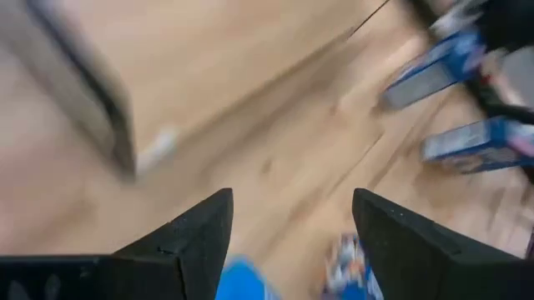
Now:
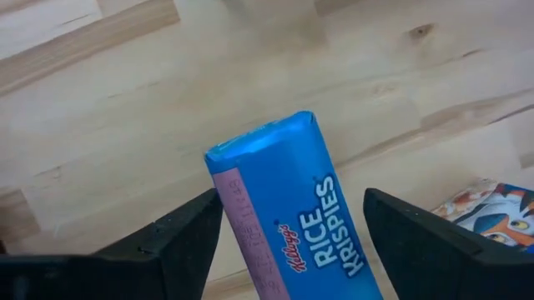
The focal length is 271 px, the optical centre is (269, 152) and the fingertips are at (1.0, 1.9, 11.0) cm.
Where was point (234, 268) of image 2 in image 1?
out of view
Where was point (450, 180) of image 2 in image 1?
[319, 240]
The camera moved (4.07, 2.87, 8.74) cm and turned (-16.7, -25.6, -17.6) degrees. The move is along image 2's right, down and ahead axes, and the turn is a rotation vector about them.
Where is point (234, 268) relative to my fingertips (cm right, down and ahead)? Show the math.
Same point in image 1: out of view, so can't triangulate
Estimated depth ≈ 21.8 cm
Right of the camera = (x - centre x) * depth / focal length = (234 - 269) * 21.8 / 271 = -2.8 cm
Down from the camera = (y - centre y) * depth / focal length = (268 - 152) * 21.8 / 271 = 9.3 cm
Offset = (right, down, depth) - fingertips = (-2.8, 9.3, 21.8) - (1.0, 1.9, 11.0) = (-3.8, 7.4, 10.8) cm
Would the fingertips close on that exact spot? no
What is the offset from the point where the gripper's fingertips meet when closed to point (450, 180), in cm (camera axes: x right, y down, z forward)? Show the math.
Same point in image 1: (319, 240)
Lens distortion: small
Corrected for the turn = (319, 240) rotated by (16.7, 25.6, 17.6) degrees = (433, 198)
Shift in y = 198 - 180 = 18 px
Pixels from centre = 198 - 152 = 46 px
Depth = (focal length * move down - pixels from centre * move ahead) / shift = (271 * 2.87 - 46 * 8.74) / 18 = (777.77 - 402.04) / 18 = 375.73 / 18 = 20.9 cm
Right of the camera = (x - centre x) * depth / focal length = (450 - 269) * 20.9 / 271 = 14.0 cm
Down from the camera = (y - centre y) * depth / focal length = (180 - 152) * 20.9 / 271 = 2.2 cm
Offset = (right, down, depth) - fingertips = (14.0, 2.2, 20.9) - (1.0, 1.9, 11.0) = (13.0, 0.3, 9.9) cm
Would the fingertips close on that exact spot? no
